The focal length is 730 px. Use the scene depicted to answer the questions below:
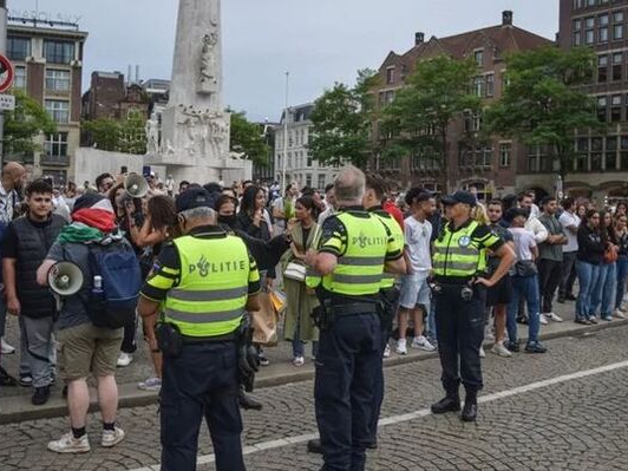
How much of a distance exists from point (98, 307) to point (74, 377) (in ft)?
2.08

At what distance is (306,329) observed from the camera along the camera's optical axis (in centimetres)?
777

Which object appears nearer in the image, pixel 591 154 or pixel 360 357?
pixel 360 357

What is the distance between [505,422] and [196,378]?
140 inches

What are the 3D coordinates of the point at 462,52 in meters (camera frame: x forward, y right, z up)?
(64.53, 13.04, 16.12)

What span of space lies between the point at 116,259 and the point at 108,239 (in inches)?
7.5

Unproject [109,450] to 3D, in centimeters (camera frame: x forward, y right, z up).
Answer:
(550, -156, -163)

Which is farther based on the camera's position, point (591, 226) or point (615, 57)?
point (615, 57)

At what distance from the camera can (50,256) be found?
5275 mm

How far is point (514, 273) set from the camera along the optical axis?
33.2ft

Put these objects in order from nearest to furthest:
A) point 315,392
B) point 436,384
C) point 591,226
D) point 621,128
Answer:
point 315,392
point 436,384
point 591,226
point 621,128

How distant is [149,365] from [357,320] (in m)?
3.78

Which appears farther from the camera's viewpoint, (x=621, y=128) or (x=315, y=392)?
(x=621, y=128)

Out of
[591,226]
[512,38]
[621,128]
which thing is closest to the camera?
[591,226]

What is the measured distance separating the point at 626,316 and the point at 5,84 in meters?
10.9

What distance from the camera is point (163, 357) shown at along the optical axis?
4195 millimetres

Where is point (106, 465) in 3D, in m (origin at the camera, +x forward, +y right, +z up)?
(5.18, -1.48, -1.65)

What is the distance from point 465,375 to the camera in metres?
6.64

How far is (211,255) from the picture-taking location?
422cm

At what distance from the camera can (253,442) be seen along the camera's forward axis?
5837 millimetres

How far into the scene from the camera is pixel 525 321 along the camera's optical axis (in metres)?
12.0

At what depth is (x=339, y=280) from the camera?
16.8ft

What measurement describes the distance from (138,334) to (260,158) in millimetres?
60197
